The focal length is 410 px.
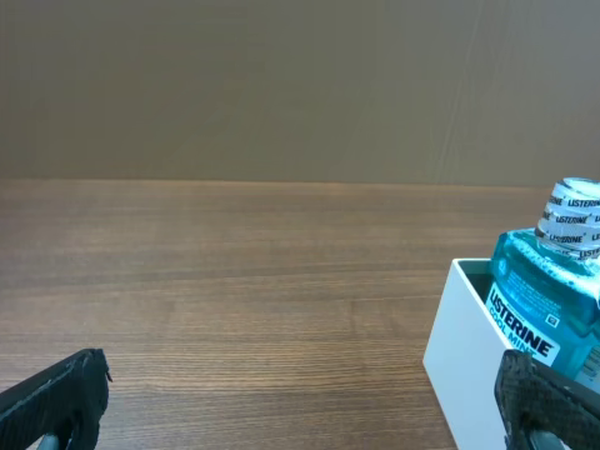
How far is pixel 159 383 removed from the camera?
29.9 centimetres

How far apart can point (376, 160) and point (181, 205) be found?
29.5 centimetres

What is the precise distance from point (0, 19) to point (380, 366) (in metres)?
0.586

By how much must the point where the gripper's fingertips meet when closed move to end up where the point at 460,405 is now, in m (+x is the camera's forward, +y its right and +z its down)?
(0.162, 0.103, 0.082)

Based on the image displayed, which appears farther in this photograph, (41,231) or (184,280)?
(41,231)

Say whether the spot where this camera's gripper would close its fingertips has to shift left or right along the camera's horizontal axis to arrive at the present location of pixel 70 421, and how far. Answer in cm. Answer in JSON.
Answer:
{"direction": "left", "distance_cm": 4.7}

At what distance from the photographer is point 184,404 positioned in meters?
0.284

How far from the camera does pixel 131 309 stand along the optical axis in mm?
366

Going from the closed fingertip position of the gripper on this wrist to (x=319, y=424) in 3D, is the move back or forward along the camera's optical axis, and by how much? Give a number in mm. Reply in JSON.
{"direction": "forward", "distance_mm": 180}

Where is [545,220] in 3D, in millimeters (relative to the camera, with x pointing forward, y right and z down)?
(215, 132, -2)

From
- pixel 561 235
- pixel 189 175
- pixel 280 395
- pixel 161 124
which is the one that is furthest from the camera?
pixel 189 175

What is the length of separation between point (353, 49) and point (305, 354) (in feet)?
1.321

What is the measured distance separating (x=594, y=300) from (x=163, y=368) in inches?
11.21

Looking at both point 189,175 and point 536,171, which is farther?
point 536,171

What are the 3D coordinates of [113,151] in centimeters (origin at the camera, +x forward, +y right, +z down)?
(58.5, -26.9, -10.5)

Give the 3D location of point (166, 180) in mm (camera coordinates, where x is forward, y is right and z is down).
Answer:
(612, -200, -67)

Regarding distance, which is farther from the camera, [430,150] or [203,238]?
[430,150]

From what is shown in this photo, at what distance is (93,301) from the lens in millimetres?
372

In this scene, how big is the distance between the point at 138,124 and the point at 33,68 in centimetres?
14.0

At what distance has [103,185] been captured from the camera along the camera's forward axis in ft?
1.933

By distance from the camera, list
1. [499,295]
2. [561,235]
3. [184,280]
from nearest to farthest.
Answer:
[561,235], [499,295], [184,280]

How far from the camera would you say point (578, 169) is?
0.655 meters

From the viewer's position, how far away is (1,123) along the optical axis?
0.553 metres

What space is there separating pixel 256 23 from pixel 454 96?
293 millimetres

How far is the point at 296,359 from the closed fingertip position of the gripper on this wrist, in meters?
0.241

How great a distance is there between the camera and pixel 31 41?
1.662 feet

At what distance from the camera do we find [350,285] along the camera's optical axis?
0.411m
